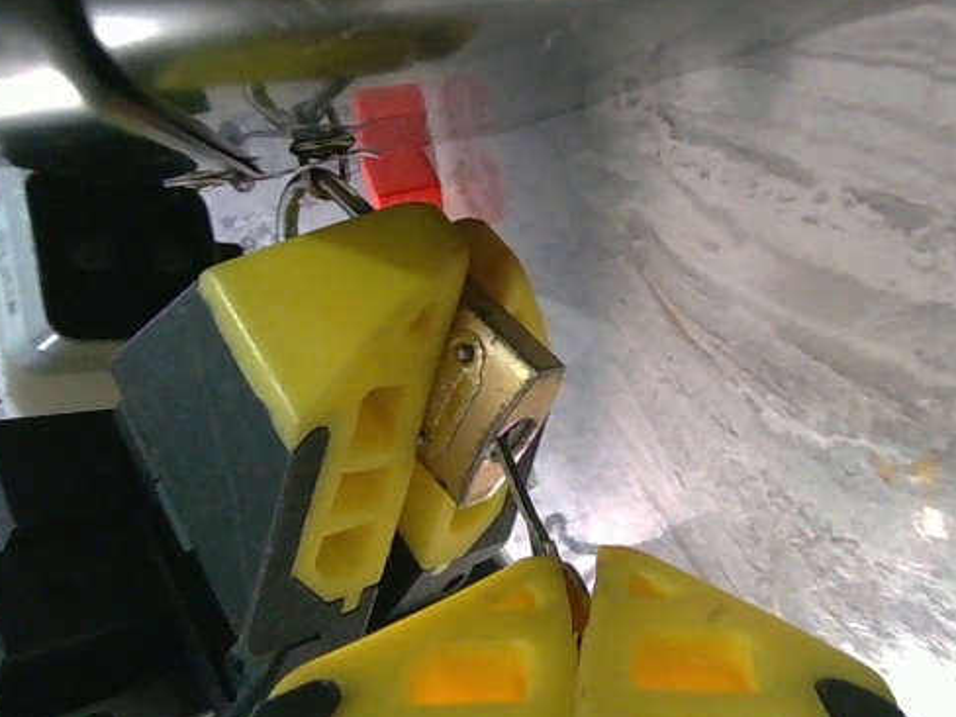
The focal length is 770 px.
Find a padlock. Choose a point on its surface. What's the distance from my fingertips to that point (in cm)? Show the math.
Where the fingertips would meet: pixel (577, 596), depth ~ 9.3 cm
Padlock: pixel (484, 394), depth ~ 11.8 cm
Ahead = object depth - fingertip depth = 11.8 - 9.3 = 2.5 cm
Right of the fingertips ~ -1.4 cm
Down from the fingertips ~ -2.2 cm
Distance = sqrt(ahead**2 + right**2 + down**2) = sqrt(2.5**2 + (-1.4)**2 + (-2.2)**2) = 3.6 cm
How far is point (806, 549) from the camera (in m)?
0.124
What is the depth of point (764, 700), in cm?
6.0
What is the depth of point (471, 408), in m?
0.119
